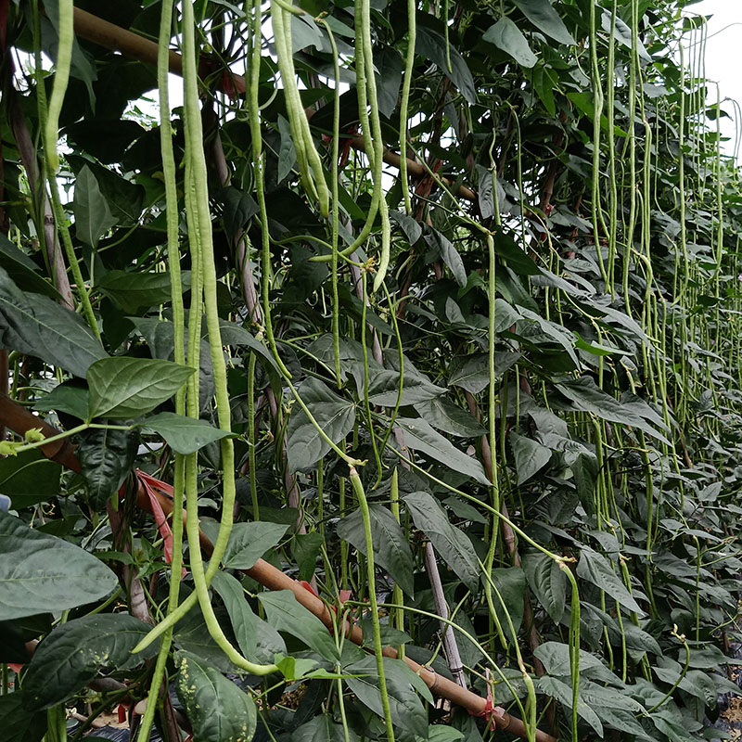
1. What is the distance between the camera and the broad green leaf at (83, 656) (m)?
Approximately 0.837 metres.
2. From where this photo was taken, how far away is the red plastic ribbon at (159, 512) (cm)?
Approximately 91.5 centimetres.
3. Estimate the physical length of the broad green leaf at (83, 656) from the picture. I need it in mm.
Approximately 111 millimetres.
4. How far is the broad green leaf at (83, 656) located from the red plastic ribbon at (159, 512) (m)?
Approximately 0.137 metres.
